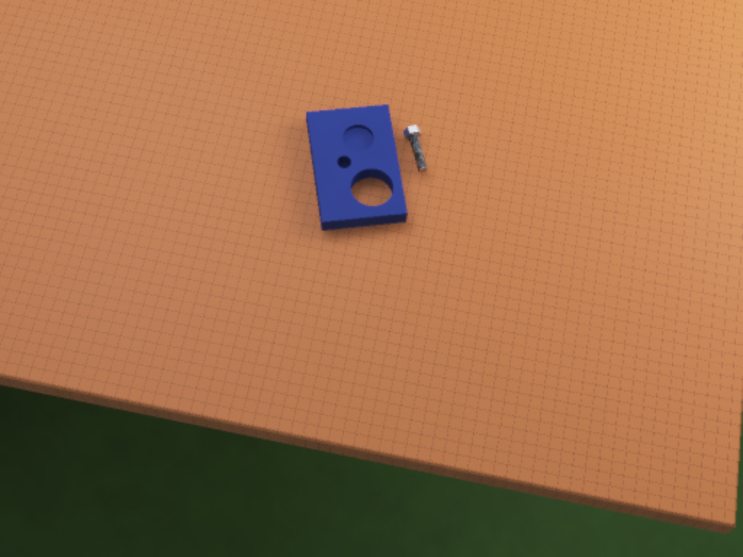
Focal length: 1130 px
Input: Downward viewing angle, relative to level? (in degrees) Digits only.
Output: 65
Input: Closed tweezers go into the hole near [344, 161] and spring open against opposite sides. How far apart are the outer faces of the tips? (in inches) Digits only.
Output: 0.6
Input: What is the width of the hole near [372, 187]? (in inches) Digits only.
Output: 1.7
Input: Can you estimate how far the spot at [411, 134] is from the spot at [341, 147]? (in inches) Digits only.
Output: 2.9
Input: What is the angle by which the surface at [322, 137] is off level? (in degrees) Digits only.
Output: 0
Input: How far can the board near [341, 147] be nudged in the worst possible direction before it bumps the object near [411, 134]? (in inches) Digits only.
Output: 0.5
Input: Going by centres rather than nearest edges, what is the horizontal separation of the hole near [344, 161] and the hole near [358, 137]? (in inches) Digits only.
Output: 1.3
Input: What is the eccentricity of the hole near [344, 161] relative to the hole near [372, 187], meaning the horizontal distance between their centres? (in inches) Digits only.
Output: 1.6
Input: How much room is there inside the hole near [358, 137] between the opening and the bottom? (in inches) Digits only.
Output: 0.2
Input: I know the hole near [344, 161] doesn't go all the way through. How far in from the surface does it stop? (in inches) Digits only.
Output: 0.5
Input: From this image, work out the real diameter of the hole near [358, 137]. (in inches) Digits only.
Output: 1.2
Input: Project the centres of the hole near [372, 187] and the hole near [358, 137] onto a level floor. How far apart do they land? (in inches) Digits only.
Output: 2.3
